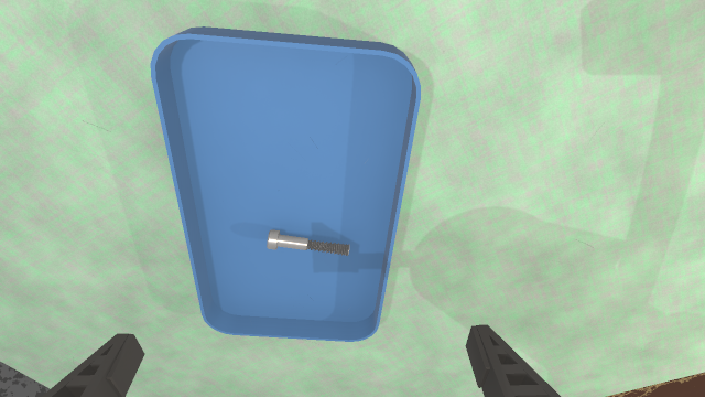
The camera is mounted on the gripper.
**how much left or right till im lined up with the tray at x=286, y=173
In millimetres, please.**
20 mm to the left

**how much left or right till im lined up with the bolt at x=304, y=244
In millimetres, please.**
12 mm to the left

**how much left or right till im lined up with the spot at pixel x=36, y=217
In millimetres, please.**
187 mm to the left

